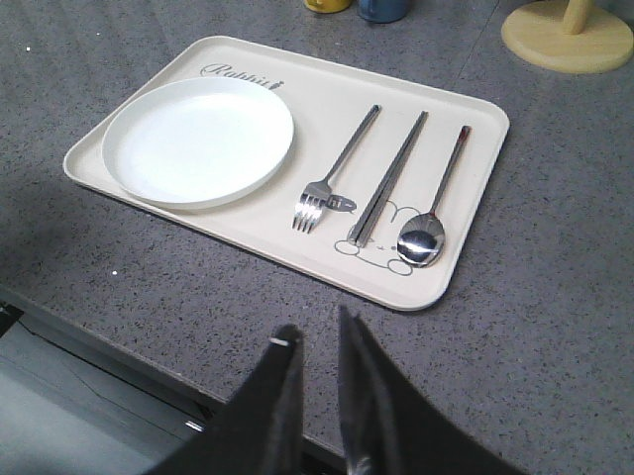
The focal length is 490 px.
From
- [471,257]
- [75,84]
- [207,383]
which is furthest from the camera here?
[75,84]

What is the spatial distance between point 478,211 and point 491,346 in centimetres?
12.9

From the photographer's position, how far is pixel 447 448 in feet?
0.21

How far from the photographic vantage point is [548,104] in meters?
0.52

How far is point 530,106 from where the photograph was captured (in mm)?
516

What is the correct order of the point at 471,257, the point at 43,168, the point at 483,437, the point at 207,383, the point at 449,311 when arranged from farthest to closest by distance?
1. the point at 43,168
2. the point at 471,257
3. the point at 449,311
4. the point at 207,383
5. the point at 483,437

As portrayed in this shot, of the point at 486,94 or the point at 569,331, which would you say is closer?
the point at 569,331

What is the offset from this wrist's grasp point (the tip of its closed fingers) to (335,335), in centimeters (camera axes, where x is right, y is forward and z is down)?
(1.3, 24.0, 4.8)

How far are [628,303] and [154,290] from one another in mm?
360

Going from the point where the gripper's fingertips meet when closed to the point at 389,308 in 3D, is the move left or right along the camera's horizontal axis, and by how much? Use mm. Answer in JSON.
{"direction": "right", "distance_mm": 55}

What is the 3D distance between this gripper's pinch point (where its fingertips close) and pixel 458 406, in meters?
0.24

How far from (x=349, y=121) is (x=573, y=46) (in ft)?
0.93

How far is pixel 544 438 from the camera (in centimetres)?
30.7

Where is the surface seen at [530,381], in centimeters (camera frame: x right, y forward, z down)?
(14.5, 33.0, 10.4)

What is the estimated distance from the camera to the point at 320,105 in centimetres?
52.5

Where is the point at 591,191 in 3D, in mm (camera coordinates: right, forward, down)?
(247, 437, -31)

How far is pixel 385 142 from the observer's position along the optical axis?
485mm

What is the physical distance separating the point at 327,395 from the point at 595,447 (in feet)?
0.55

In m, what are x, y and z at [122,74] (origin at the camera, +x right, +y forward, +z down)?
(-0.225, 0.578, -0.178)

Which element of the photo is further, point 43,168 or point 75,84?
point 75,84

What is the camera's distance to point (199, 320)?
368 mm

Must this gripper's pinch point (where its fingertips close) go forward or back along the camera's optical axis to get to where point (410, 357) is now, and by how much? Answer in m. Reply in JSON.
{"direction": "forward", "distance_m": 0.228}

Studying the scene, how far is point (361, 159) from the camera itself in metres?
0.47

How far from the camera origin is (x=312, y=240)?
0.41 m

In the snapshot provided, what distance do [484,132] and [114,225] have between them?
1.188ft

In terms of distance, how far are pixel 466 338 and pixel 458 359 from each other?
0.058ft

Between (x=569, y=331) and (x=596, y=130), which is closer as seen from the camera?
(x=569, y=331)
